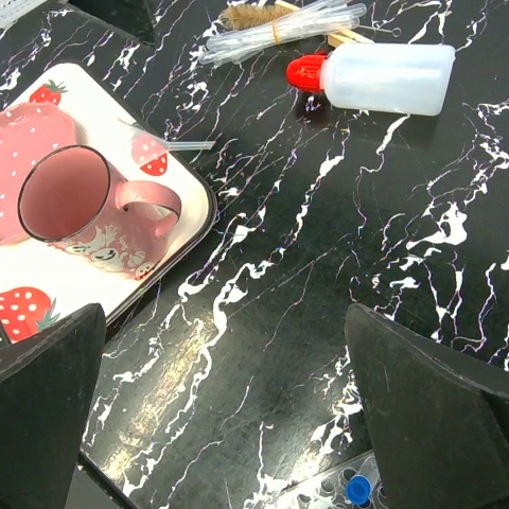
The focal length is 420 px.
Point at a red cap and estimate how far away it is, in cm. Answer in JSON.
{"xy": [303, 73], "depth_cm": 40.5}
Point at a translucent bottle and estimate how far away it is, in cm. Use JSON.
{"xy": [398, 79], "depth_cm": 36.3}
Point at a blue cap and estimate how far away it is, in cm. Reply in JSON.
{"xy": [357, 490], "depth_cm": 23.8}
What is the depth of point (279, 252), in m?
0.393
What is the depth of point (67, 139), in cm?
50.1
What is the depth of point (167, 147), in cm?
44.6
